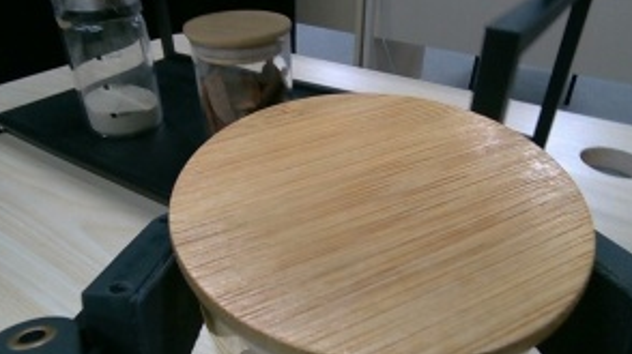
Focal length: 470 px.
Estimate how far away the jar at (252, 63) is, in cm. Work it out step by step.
Real size: about 6.0 cm
Edges: (196, 76), (288, 55)
Size in the image = sqrt((288 - 196)^2 + (76 - 55)^2) = 94 px
Depth = focal length * real size / size in the image = 470 * 6.0 / 94 = 30.0 cm
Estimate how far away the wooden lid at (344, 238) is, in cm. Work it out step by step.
Real size: about 5.5 cm
Edges: (173, 238), (592, 238)
Size in the image = 592 - 173 = 419 px
Depth = focal length * real size / size in the image = 470 * 5.5 / 419 = 6.2 cm
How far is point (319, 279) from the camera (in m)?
0.055
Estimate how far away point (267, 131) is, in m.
0.079
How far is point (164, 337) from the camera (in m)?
0.069
